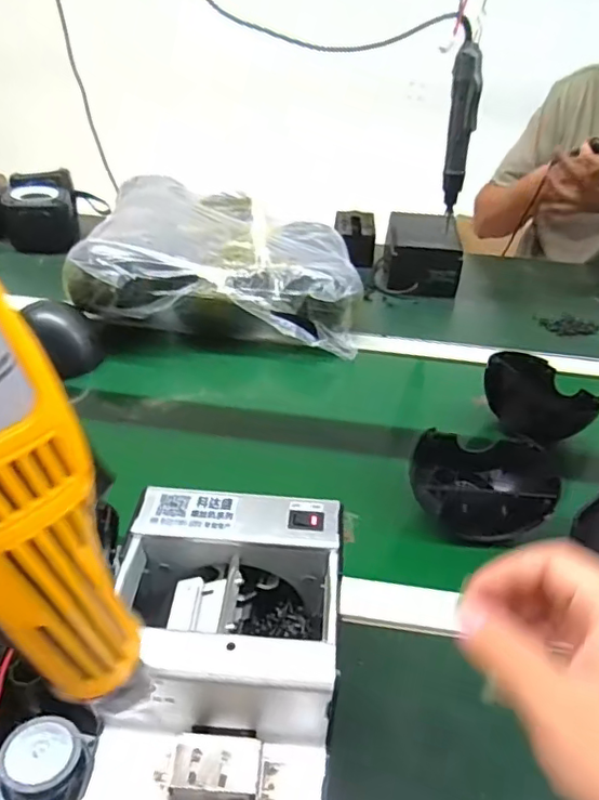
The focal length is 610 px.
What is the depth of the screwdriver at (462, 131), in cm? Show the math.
Edge pixels: (467, 27), (450, 214)
Physical span across the line of sight ~ 26.6 cm
Span in pixels = sqrt((467 - 450)**2 + (214 - 27)**2) = 188 px
Distance from the camera = focal length * physical span / span in pixels = 610 * 26.6 / 188 = 86.3 cm
